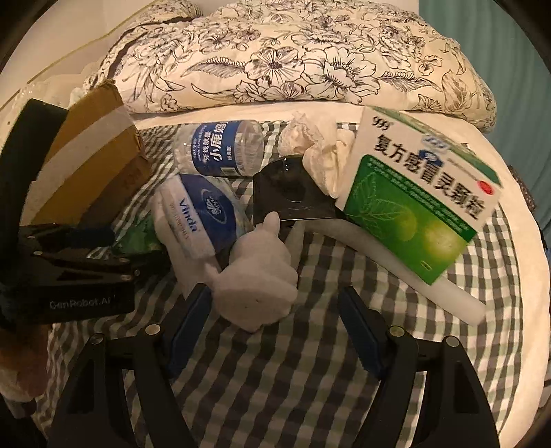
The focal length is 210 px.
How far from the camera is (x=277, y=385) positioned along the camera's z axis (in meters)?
0.105

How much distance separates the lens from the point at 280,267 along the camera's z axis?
120 millimetres

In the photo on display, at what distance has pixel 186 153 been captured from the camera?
0.199 meters

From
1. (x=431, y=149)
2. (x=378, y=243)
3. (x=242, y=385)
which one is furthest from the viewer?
(x=378, y=243)

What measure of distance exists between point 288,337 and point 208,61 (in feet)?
1.466

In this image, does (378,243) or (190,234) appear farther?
(378,243)

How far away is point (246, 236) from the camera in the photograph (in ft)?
0.430

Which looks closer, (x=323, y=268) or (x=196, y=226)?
(x=196, y=226)

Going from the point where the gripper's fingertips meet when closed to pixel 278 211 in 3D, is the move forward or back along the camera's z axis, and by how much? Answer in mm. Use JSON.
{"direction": "forward", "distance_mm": 30}

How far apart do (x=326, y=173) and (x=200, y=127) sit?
0.481ft

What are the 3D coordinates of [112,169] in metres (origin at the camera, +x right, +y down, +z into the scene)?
(-0.188, -0.071, 0.185)

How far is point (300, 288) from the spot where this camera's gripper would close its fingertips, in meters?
0.025

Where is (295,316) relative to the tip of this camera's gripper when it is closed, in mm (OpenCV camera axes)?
(13, 19, 3)

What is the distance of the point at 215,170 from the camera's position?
0.207m

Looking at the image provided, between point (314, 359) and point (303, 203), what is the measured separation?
0.108 m

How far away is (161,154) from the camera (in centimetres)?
28.1

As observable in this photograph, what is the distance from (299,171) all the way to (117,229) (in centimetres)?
21.8

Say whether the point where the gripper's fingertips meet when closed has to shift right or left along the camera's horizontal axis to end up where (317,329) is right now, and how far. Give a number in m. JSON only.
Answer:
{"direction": "right", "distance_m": 0.026}

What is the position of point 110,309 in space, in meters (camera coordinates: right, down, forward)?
(-0.083, 0.040, 0.078)

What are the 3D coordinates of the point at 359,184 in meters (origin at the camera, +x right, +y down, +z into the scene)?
(0.054, -0.030, 0.127)

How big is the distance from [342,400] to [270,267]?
0.097 m

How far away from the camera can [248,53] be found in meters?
0.283

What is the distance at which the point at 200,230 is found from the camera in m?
0.112

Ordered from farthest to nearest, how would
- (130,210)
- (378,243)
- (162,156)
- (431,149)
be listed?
(162,156) > (130,210) > (378,243) > (431,149)

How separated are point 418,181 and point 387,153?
0.076 feet

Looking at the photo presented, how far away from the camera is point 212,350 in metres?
0.124

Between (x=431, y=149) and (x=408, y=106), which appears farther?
(x=408, y=106)
